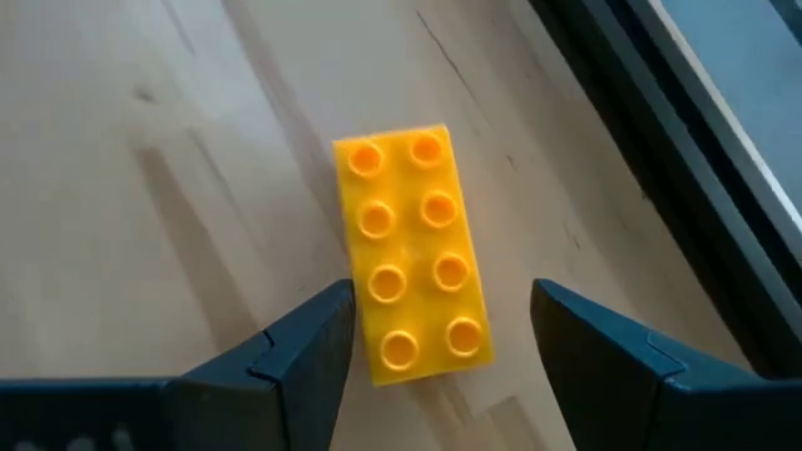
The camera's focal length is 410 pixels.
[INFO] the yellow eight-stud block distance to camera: 4 inches.
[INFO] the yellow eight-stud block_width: 1 inch.
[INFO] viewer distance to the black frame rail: 5 inches.
